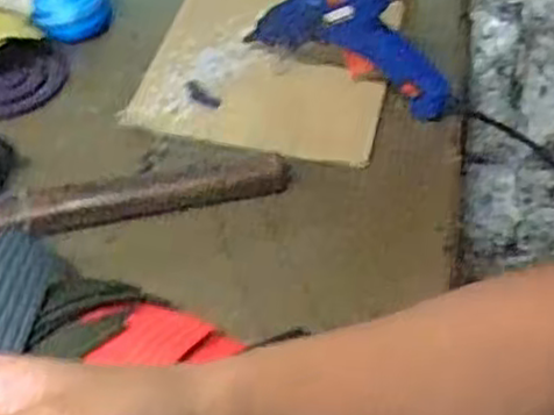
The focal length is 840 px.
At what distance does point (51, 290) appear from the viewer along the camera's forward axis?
0.43 metres

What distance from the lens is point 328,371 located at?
34.1 centimetres

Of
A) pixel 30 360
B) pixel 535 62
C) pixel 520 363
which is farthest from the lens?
pixel 535 62

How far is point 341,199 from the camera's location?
0.49 m

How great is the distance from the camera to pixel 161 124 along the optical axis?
0.54m

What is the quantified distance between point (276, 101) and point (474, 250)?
21.1cm

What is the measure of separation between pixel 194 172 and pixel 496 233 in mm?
265

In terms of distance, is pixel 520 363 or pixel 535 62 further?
pixel 535 62

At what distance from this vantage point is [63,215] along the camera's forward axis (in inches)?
18.87

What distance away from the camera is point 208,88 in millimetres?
550

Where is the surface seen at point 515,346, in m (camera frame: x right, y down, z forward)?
(0.102, 0.059, 0.359)

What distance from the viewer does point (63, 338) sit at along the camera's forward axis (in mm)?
392

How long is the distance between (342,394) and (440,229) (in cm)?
16.2

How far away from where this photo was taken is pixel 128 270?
46.5cm

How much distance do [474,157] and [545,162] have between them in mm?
74

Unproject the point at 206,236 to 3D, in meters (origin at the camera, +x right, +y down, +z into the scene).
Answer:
(-0.039, 0.016, 0.479)

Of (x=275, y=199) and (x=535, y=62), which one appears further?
(x=535, y=62)

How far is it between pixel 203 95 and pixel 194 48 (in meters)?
0.05

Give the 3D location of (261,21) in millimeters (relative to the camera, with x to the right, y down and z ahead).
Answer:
(-10, -123, 551)

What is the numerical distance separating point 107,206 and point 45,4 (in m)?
0.19

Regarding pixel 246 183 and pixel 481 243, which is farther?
pixel 481 243

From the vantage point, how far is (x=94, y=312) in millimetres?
406

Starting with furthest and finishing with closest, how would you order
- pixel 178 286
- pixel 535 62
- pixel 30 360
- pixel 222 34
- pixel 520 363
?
pixel 222 34 > pixel 535 62 > pixel 178 286 > pixel 520 363 > pixel 30 360
